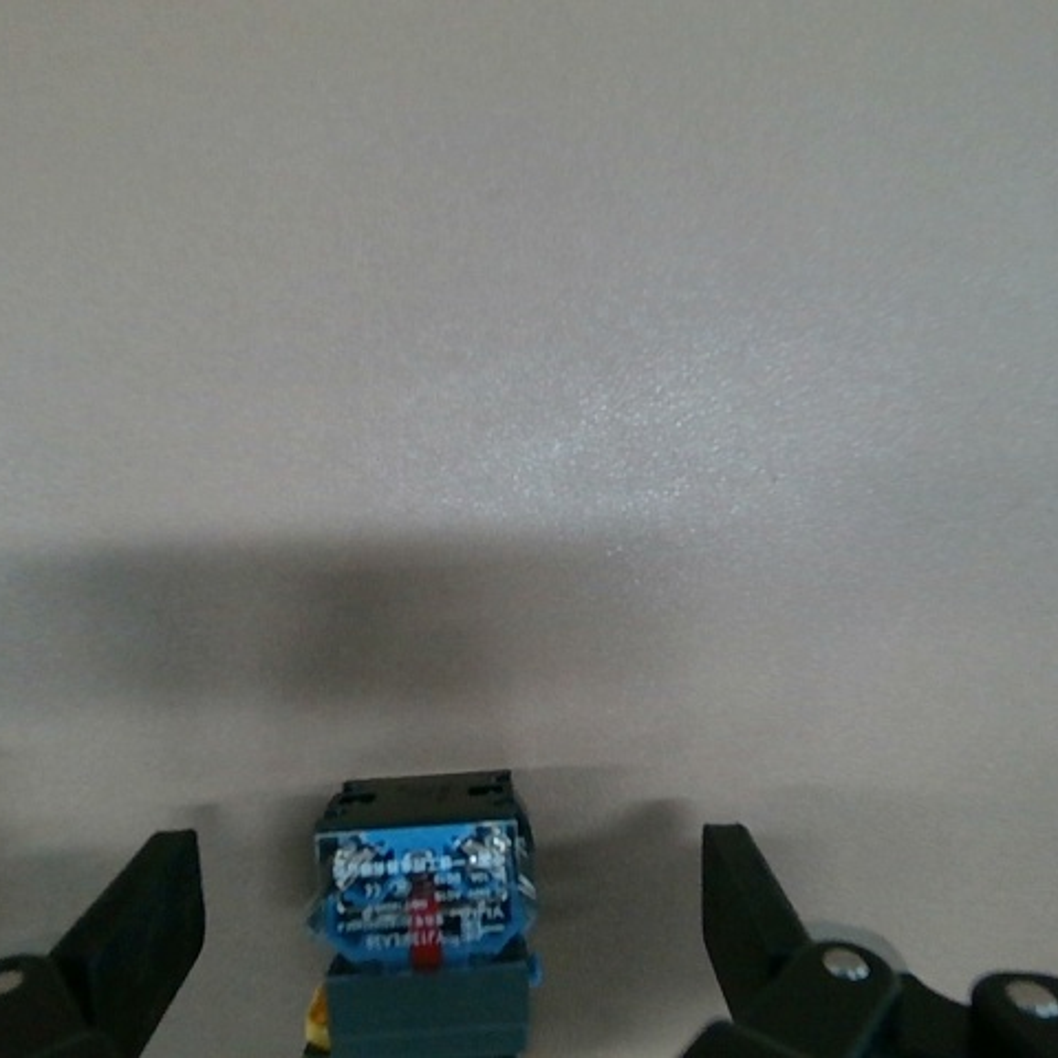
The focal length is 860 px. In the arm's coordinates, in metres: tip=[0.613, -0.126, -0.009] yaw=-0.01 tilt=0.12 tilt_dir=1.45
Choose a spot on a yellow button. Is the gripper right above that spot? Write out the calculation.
Yellow button: pixel (419, 918)
Spot straight below the gripper: (451, 842)
Error right in the picture ≈ -0.004 m
Error up in the picture ≈ -0.005 m
Picture right, in the arm's axes = (cos(yaw), sin(yaw)) = (cos(-0.01), sin(-0.01)) = (1.000, -0.010)
Picture up, in the arm's axes = (-sin(yaw), cos(yaw)) = (0.010, 1.000)
Move = error right × picture right + error up × picture up = -0.004 × (1.000, -0.010) + (-0.005) × (0.010, 1.000) = (-0.004, -0.005) m
New position = tip + move = (0.613, -0.126) + (-0.004, -0.005) = (0.609, -0.131) m
Distance to move = √((-0.004)² + (-0.005)²) = 0.006 m
Lined up (within 0.02 m)? 0.006 < 0.02, so yes
